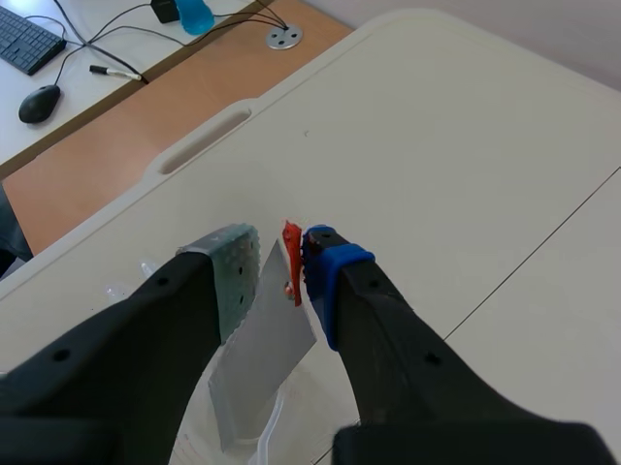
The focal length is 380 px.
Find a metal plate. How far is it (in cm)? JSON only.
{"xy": [278, 39], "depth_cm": 76.4}
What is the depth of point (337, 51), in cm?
38.4
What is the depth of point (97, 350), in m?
0.065
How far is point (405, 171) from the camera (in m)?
0.306
